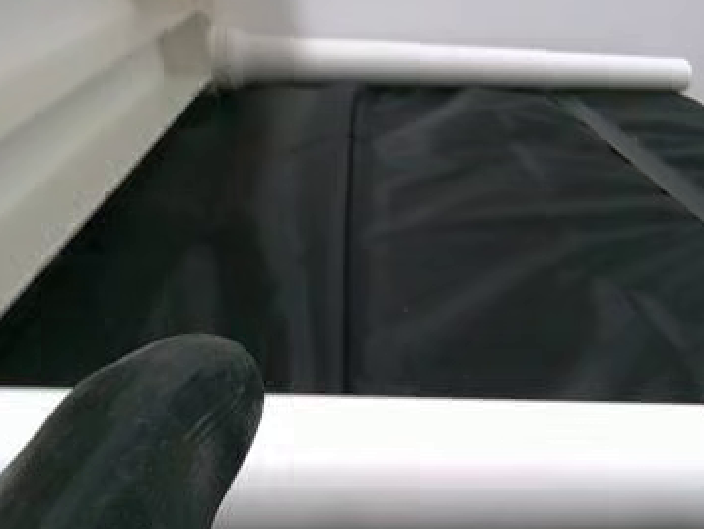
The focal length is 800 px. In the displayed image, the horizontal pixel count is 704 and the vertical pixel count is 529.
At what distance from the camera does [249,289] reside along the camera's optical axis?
0.277 metres

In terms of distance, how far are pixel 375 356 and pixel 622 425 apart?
0.093 meters

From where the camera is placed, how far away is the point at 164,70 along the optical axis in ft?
1.654

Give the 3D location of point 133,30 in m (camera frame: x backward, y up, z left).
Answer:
(-0.421, 0.120, 0.111)

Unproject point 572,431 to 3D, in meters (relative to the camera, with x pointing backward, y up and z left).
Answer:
(-0.169, -0.036, -0.048)

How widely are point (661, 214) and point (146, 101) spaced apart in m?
0.288

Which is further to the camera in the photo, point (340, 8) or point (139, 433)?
point (340, 8)

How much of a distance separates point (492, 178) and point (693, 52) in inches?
13.33

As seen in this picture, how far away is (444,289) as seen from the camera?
290 mm

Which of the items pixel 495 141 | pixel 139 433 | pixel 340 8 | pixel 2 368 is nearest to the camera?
pixel 139 433

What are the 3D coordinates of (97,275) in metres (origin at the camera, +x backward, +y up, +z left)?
(-0.292, -0.004, 0.090)

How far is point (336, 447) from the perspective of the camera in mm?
167

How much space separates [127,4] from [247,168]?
107mm

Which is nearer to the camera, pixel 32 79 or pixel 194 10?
pixel 32 79

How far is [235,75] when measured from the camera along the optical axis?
1.947 feet

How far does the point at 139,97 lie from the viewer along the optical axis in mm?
460

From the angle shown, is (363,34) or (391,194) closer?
(391,194)

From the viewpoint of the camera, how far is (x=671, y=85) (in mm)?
610

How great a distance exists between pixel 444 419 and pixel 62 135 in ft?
0.852

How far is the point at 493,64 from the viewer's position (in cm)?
59.3

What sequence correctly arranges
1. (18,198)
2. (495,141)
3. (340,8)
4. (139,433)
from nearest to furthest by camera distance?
1. (139,433)
2. (18,198)
3. (495,141)
4. (340,8)

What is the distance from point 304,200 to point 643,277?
0.503 ft

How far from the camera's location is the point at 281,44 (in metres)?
0.613
